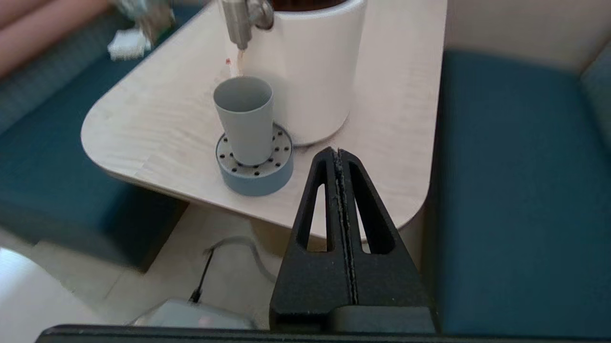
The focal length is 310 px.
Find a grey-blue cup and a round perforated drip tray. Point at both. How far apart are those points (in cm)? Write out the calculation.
Grey-blue cup: pixel (245, 125), depth ≈ 38.9 cm
Round perforated drip tray: pixel (255, 164), depth ≈ 46.1 cm
Offset in the image plane ≈ 4.8 cm
Depth offset = 46.1 − 38.9 = 7.2 cm
Total distance = √(offset in the image plane² + depth offset²) = √(4.8² + 7.2²) = 8.7 cm
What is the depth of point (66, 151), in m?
0.95
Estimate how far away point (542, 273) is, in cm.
73.4
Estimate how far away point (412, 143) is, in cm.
56.6
